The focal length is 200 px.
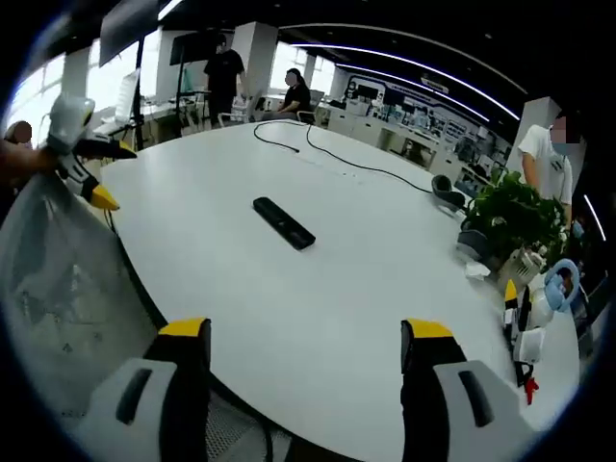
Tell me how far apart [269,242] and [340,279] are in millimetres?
131

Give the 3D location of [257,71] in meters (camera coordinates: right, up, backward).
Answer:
(-1.167, 3.800, -3.628)

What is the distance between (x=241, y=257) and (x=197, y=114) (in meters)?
2.518

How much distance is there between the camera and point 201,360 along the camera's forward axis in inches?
2.66

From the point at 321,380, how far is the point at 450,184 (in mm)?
793

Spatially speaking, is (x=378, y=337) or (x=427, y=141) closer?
(x=378, y=337)

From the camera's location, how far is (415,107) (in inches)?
167.08

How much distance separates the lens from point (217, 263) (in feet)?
0.923

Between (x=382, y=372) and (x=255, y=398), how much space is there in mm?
152

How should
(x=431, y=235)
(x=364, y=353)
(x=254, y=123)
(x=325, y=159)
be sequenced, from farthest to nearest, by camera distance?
(x=254, y=123)
(x=325, y=159)
(x=431, y=235)
(x=364, y=353)

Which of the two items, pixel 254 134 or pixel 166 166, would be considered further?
pixel 254 134

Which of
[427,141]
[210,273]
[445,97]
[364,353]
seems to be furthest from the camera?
[445,97]

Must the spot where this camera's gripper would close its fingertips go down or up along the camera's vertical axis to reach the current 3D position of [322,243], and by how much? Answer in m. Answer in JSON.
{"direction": "up", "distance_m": 0.033}

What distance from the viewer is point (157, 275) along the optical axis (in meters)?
0.236

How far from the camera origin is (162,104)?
2045 millimetres

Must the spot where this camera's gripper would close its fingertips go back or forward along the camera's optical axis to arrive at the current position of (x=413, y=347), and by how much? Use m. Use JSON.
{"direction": "back", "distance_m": 0.051}

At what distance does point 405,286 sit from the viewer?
30.8 centimetres

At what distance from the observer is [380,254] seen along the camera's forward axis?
35.9cm

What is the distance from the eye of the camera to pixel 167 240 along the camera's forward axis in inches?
11.43

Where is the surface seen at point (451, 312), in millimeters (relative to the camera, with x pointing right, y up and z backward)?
(259, -145, -273)

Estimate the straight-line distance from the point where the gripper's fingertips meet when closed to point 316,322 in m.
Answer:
0.127

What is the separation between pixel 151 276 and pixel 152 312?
2.37 inches

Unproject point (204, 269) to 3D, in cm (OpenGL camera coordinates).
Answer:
(-14.9, -5.6, -26.7)

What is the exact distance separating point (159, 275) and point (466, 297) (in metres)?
0.550

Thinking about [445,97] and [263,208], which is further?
[445,97]

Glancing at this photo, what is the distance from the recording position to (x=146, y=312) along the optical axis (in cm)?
19.4

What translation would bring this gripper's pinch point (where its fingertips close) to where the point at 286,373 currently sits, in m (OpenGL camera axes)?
(-0.034, -0.102, -0.056)
